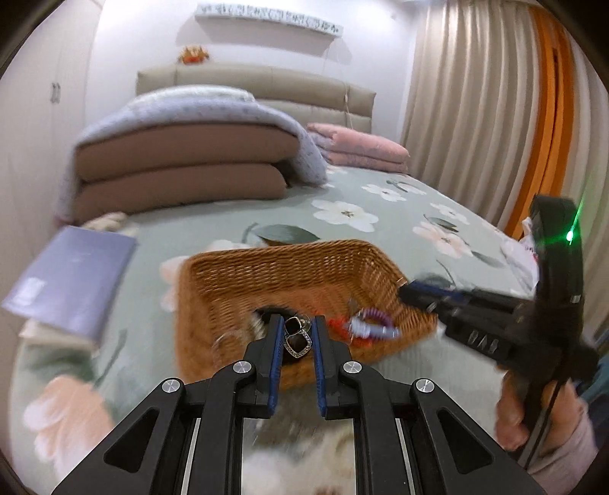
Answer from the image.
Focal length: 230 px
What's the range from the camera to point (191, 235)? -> 44.5 cm
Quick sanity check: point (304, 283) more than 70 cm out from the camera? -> no
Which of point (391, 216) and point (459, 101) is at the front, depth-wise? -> point (391, 216)
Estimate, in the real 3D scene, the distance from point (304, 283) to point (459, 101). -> 207.3 cm
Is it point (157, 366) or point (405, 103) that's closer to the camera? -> point (157, 366)
